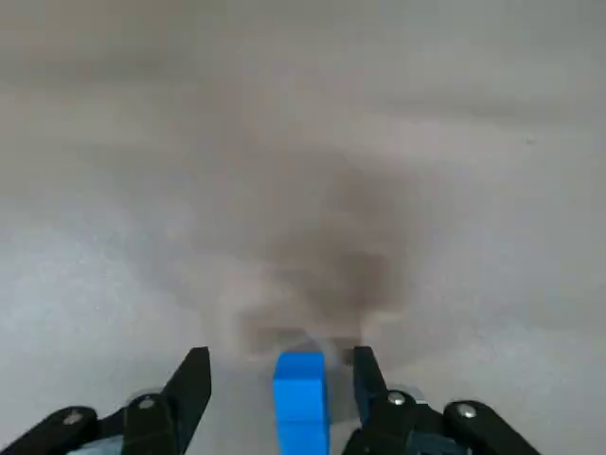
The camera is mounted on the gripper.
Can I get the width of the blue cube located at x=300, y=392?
2.0 centimeters
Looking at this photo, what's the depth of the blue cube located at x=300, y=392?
13.7 centimeters
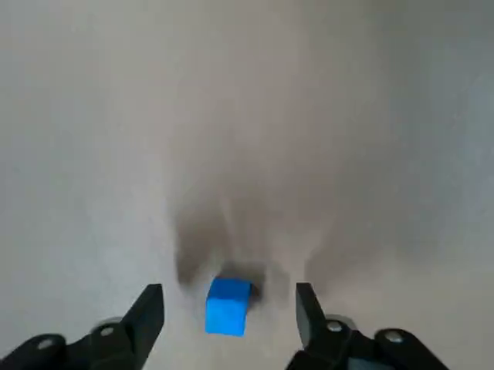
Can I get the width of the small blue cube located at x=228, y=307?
2.0 centimeters
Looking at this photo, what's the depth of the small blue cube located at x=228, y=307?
13.6 centimeters
